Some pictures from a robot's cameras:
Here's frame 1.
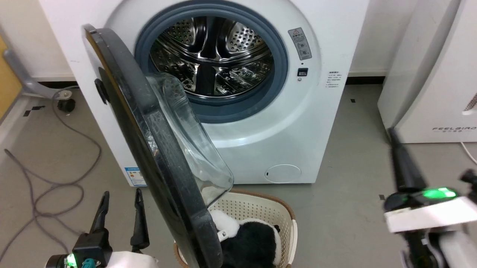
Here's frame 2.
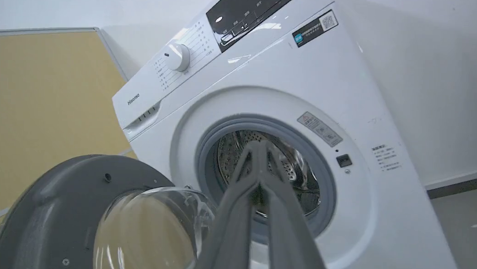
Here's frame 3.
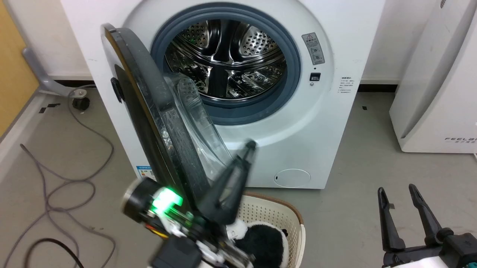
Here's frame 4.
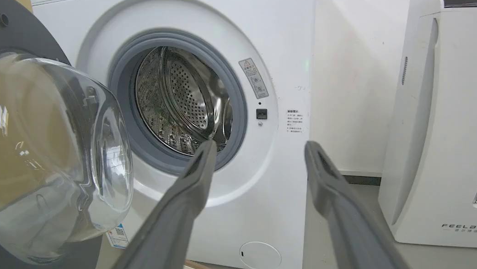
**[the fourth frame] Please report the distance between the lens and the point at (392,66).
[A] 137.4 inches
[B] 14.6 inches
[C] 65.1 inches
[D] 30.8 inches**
D

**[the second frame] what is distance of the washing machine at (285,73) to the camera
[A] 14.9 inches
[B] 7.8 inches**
A

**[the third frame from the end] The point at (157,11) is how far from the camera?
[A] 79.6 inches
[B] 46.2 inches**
B

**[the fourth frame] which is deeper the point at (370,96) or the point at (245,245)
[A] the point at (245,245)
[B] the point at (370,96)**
B

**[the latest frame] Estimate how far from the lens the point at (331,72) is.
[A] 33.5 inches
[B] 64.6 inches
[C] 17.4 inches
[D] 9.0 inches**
A

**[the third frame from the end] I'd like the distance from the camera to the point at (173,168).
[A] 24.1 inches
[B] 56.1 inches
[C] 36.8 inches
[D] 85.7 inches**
A

